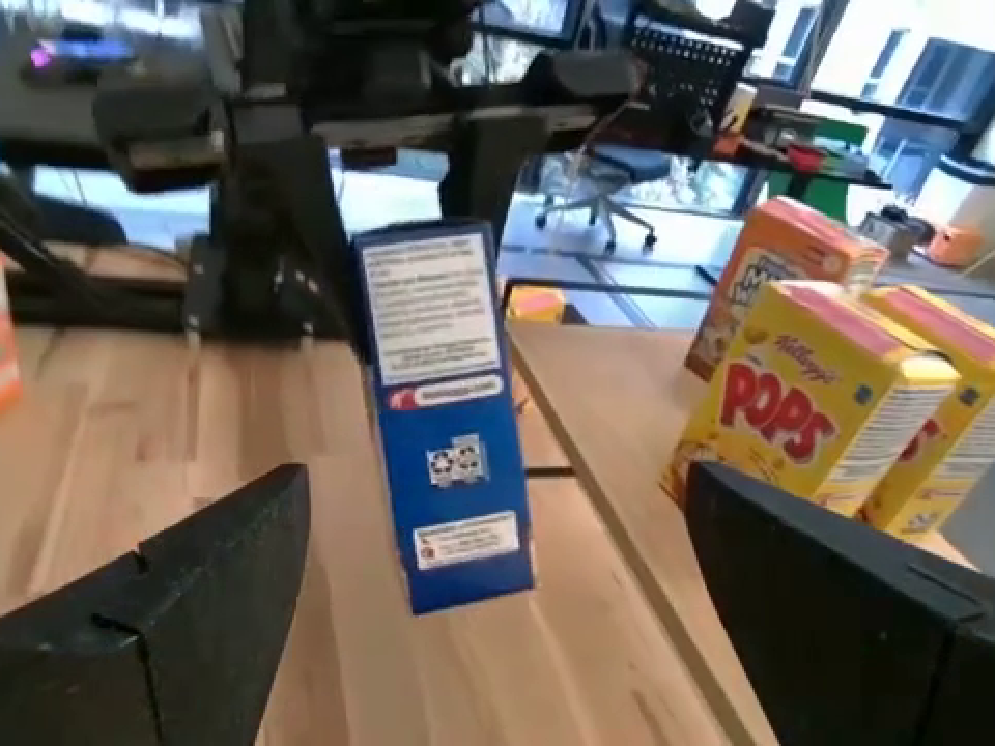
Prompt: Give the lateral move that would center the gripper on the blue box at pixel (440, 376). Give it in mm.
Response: Left: 11 millimetres.

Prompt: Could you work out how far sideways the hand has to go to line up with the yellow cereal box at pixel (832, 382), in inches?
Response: Right: 5.8 inches.

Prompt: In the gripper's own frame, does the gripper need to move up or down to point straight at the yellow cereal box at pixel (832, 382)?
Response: Down.

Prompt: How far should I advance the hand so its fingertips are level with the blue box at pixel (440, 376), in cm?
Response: 9.6 centimetres.

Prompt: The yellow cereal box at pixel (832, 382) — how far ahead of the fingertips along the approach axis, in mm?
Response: 156 millimetres.

